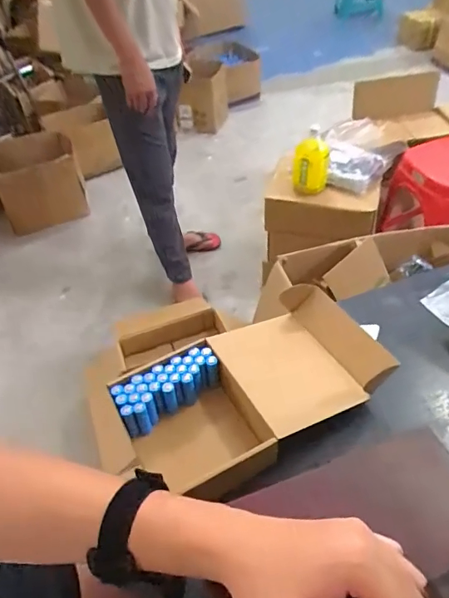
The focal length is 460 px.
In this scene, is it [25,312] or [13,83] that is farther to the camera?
[13,83]

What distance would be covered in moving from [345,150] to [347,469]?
60.32 inches

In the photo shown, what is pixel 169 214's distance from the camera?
155.9cm

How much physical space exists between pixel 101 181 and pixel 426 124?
1.417 metres

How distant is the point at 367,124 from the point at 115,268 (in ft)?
3.563

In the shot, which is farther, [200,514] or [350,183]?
[350,183]

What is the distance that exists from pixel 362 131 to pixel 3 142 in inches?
65.83

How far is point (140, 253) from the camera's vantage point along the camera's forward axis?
180.3 cm

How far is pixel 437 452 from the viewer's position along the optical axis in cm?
35.9

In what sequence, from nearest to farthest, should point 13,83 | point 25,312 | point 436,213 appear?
point 436,213, point 25,312, point 13,83

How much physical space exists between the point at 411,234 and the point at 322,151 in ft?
1.280

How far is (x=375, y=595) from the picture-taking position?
0.254 m

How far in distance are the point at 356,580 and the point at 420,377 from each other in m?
0.389

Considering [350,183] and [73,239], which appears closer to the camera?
[350,183]

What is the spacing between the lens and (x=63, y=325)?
5.310 ft

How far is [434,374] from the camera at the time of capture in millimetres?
594

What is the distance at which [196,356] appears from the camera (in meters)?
0.567

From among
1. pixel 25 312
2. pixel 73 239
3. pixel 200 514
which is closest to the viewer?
pixel 200 514

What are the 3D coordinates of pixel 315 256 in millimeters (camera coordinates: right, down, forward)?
(240, -113, 1215)

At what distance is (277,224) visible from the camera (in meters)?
1.512

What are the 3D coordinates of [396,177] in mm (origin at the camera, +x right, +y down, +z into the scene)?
(586, -416, 1577)

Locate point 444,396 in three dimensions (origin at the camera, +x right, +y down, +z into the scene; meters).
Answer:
(0.270, 0.120, 0.567)

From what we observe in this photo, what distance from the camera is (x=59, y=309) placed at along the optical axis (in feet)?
5.482
